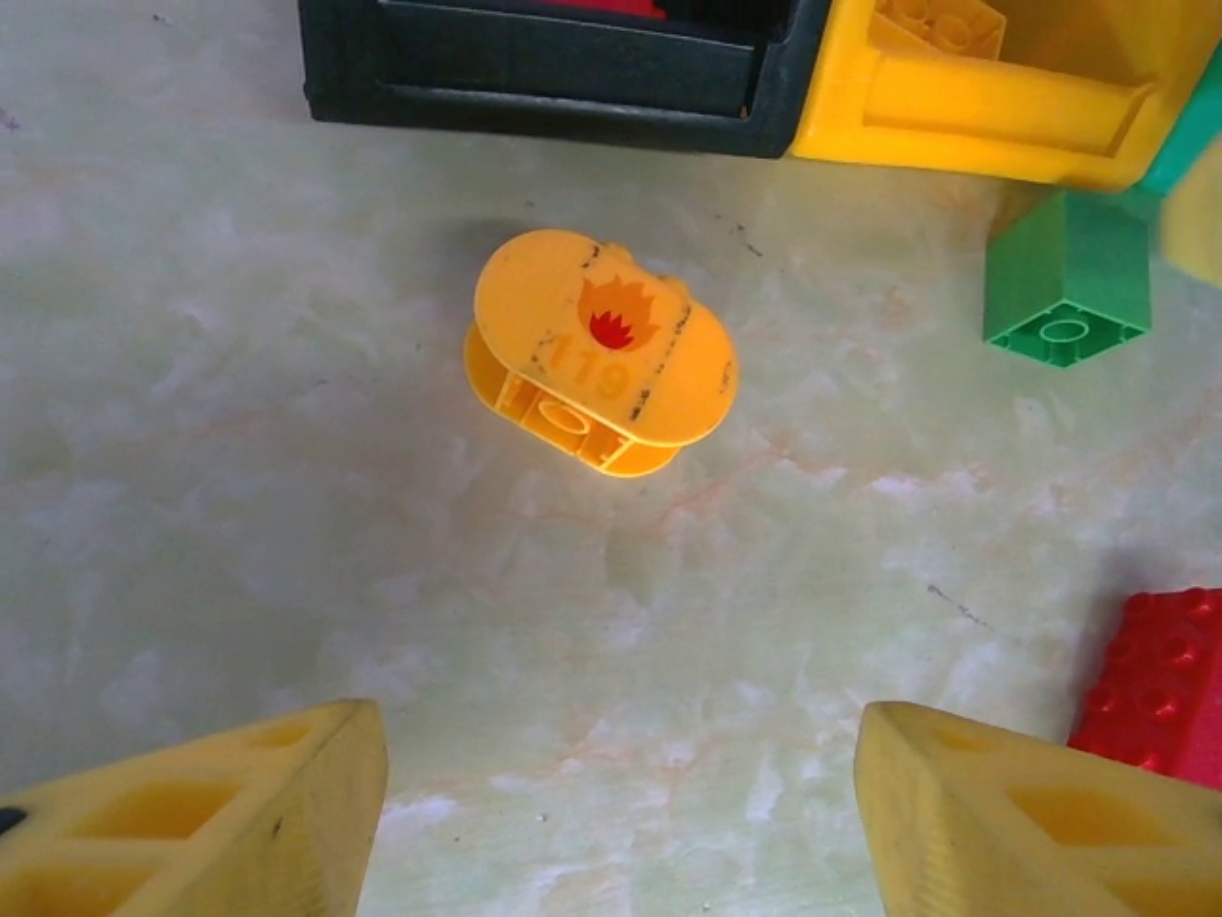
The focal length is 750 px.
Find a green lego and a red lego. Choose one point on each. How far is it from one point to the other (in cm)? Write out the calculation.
Green lego: at (1066, 272), depth ≈ 21.2 cm
Red lego: at (1152, 711), depth ≈ 19.4 cm
Gap across the image ≈ 12.0 cm
Depth gap = 21.2 - 19.4 = 1.8 cm
Distance = √(gap across the image² + depth gap²) = √(12.0² + 1.8²) = 12.1 cm
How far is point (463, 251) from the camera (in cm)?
19.8
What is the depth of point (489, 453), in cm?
18.6
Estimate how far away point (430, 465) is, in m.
0.18
